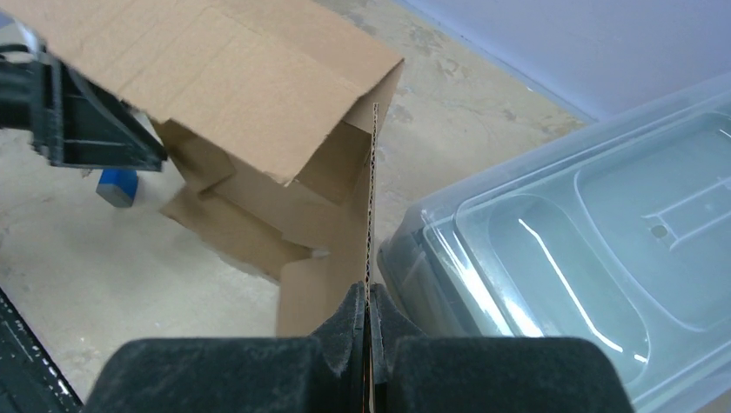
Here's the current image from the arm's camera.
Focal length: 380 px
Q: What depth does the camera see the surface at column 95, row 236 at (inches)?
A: 18.5 inches.
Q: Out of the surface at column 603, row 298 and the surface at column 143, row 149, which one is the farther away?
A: The surface at column 143, row 149.
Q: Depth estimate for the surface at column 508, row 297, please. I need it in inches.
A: 9.1 inches.
